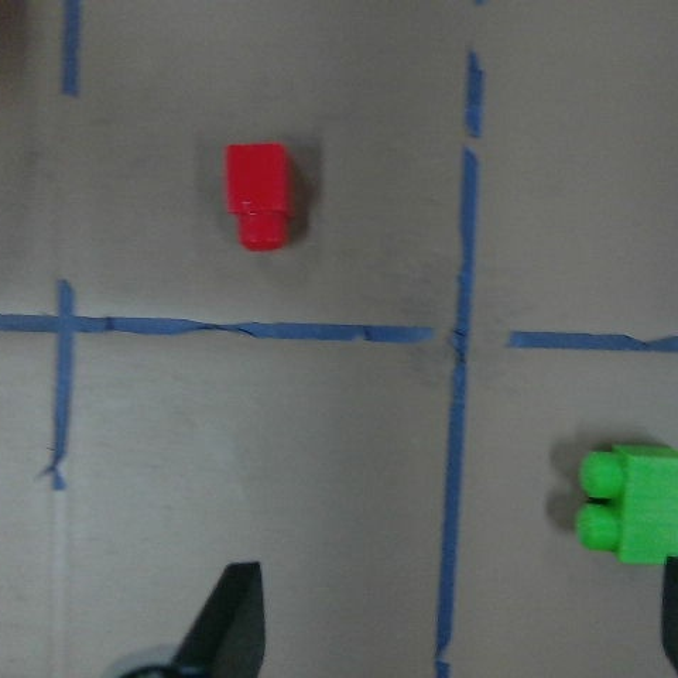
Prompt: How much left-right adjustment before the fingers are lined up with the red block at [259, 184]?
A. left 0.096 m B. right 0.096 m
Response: A

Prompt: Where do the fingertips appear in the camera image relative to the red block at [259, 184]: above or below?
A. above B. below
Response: B

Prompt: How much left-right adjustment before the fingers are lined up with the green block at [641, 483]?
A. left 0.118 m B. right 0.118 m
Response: B

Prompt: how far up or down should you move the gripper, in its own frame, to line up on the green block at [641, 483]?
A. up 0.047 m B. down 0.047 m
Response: B

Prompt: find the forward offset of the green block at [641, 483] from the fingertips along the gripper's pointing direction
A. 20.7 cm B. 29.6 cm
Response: A

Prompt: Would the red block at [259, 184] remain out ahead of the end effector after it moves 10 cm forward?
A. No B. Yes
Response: B

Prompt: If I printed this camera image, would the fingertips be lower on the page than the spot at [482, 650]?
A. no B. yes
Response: A

